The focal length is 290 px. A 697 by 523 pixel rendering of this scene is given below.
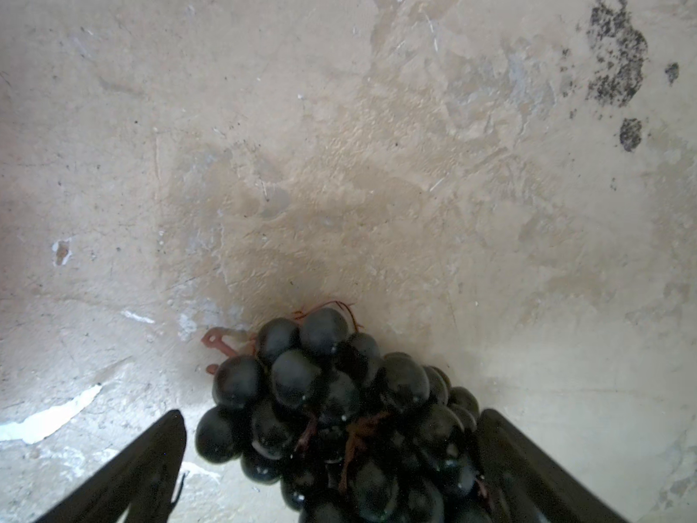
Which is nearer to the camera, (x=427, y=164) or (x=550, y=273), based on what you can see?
(x=427, y=164)

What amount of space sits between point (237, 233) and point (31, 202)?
7.6 cm

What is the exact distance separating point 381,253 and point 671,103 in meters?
0.213

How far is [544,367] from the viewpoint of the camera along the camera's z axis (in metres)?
0.183

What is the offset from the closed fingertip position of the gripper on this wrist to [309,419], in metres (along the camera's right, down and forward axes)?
(-0.006, 0.000, 0.006)

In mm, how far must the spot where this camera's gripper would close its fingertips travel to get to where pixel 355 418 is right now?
12

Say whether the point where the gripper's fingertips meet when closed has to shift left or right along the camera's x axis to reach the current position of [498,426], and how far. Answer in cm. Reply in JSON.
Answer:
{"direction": "right", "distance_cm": 5.0}

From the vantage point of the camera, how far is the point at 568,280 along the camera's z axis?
0.183 m

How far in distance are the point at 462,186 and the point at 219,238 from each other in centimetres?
12.3

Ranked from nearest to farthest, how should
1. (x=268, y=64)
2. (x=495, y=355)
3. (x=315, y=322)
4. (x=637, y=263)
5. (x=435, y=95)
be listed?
(x=315, y=322) → (x=268, y=64) → (x=435, y=95) → (x=495, y=355) → (x=637, y=263)

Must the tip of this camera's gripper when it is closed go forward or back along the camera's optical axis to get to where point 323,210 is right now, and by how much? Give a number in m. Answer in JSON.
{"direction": "forward", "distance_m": 0.043}

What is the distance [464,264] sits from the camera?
0.161 metres

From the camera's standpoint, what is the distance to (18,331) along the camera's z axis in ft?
0.345

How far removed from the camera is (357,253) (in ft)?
0.470

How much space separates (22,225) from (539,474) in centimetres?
18.1

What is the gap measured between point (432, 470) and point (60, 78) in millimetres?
189

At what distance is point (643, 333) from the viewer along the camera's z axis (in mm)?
205

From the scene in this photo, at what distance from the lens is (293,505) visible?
0.106 metres

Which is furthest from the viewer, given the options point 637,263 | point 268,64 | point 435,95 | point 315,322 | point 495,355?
point 637,263

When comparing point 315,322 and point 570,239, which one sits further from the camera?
point 570,239

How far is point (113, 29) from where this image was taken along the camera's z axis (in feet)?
0.354

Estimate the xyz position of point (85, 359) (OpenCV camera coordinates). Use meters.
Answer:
(-0.107, 0.037, 0.113)

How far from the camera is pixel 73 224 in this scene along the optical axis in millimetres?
108

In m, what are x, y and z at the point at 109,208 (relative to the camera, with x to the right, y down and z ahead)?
(-0.096, -0.020, 0.112)

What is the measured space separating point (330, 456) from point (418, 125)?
0.142 meters

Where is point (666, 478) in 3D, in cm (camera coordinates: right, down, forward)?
(22.5, 14.5, 22.4)

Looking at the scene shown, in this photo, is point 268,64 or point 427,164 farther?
point 427,164
